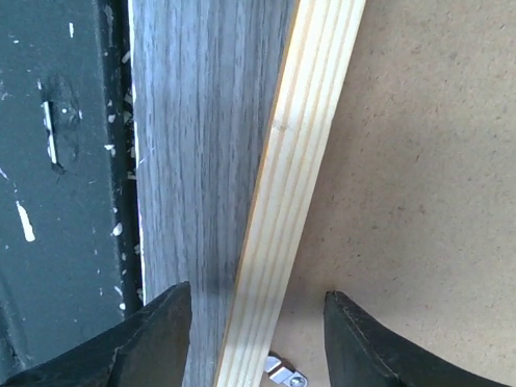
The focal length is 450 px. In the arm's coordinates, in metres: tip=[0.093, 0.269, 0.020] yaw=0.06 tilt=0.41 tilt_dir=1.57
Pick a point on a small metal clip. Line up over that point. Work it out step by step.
Small metal clip: at (283, 373)
Going straight down, the gripper lands at: (253, 296)
Offset right in the picture ≈ 0.011 m
Offset up in the picture ≈ -0.036 m
Picture right, in the arm's axes = (cos(yaw), sin(yaw)) = (cos(0.06), sin(0.06)) = (0.998, 0.060)
Picture up, in the arm's axes = (-sin(yaw), cos(yaw)) = (-0.060, 0.998)
Move = offset right × picture right + offset up × picture up = 0.011 × (0.998, 0.060) + (-0.036) × (-0.060, 0.998) = (0.013, -0.035) m
Goal = tip + move = (0.093, 0.269) + (0.013, -0.035) = (0.106, 0.234) m
Length of the move = √(0.013² + (-0.035)²) = 0.037 m
Lined up before the move (within 0.02 m)? 0.037 ≥ 0.02, so no
